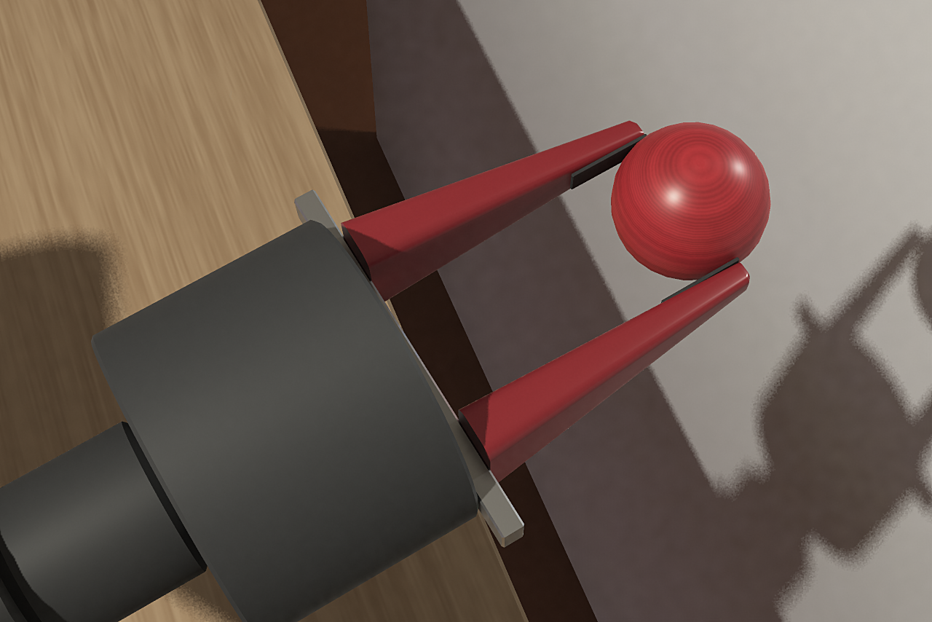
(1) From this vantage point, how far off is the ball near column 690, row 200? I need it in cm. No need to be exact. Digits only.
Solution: 34
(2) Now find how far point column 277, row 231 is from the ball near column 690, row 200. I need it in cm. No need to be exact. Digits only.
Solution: 40
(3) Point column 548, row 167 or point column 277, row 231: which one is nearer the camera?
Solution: point column 548, row 167
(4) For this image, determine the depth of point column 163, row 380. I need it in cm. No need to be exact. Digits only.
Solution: 30
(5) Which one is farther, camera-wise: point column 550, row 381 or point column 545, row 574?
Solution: point column 545, row 574
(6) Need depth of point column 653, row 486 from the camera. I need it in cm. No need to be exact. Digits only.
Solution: 112
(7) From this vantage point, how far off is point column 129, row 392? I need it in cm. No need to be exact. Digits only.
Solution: 30
